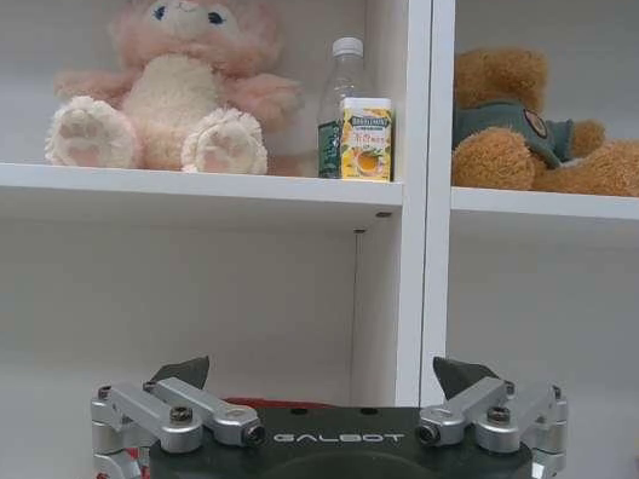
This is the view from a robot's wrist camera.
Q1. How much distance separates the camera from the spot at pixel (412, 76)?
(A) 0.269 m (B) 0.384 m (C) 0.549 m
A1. B

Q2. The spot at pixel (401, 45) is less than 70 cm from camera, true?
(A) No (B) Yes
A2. B

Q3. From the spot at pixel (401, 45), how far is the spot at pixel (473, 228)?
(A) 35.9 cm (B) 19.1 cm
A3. B

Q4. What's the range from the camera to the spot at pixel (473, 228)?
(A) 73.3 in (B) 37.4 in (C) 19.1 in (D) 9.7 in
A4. C

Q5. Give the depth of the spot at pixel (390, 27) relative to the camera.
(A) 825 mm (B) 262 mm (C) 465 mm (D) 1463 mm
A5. C

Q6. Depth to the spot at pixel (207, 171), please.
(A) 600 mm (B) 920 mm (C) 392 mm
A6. C

